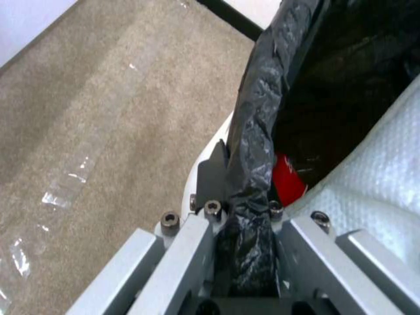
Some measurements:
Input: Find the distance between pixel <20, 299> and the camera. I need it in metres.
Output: 0.340 m
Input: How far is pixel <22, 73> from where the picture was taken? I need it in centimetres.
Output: 48.5 cm
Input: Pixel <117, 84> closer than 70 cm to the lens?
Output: yes
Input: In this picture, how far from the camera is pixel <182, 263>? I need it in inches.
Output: 2.7 in
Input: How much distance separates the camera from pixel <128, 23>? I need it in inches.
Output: 26.1 in
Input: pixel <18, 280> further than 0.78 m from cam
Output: no
